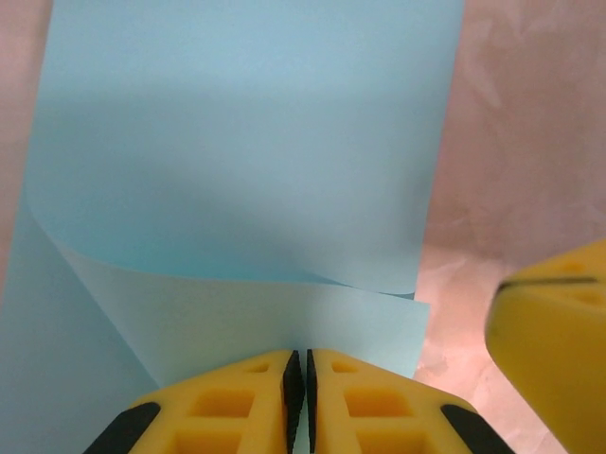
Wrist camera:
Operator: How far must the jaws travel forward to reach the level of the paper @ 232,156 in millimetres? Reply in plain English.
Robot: Close to 15 millimetres.
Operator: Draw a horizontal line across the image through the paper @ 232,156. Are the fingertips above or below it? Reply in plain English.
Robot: The fingertips appear below the paper @ 232,156 in the image.
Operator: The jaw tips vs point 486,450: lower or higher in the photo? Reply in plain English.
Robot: The jaw tips are higher in the photo.
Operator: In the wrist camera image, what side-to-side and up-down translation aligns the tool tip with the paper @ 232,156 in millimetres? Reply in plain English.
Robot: Just 16 millimetres to the left and 50 millimetres up.
